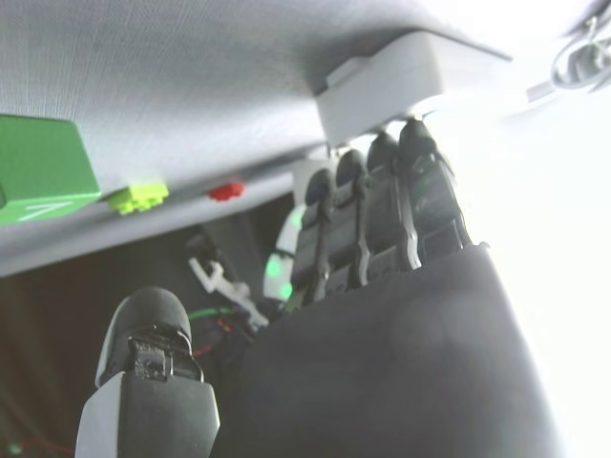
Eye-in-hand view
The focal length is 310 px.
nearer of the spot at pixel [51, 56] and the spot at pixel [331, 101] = spot at pixel [51, 56]
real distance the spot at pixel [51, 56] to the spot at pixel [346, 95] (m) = 0.11
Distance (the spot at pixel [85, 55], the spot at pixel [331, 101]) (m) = 0.11
